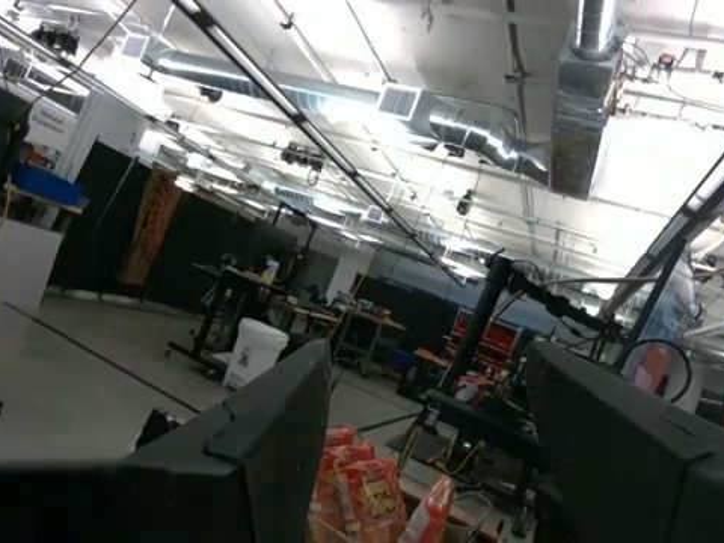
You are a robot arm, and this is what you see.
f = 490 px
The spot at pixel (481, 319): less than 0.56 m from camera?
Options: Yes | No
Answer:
No
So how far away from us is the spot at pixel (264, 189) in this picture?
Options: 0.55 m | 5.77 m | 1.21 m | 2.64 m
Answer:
5.77 m
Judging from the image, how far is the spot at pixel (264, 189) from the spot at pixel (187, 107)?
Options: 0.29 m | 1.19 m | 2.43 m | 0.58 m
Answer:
1.19 m
